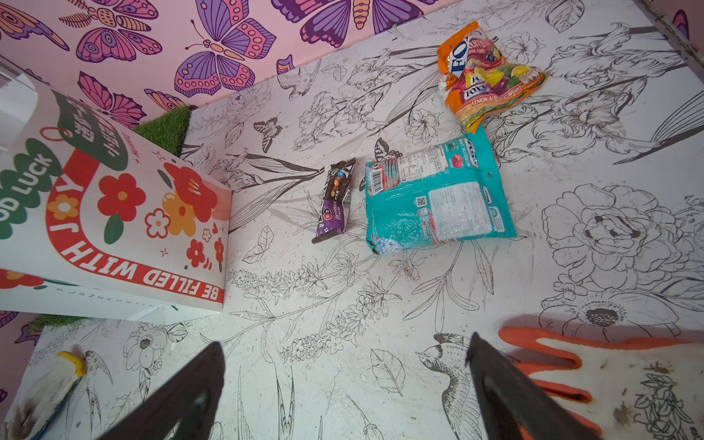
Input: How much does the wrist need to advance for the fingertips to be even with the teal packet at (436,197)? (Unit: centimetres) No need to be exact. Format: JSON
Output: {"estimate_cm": 22}
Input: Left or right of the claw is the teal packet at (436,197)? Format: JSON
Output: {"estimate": "right"}
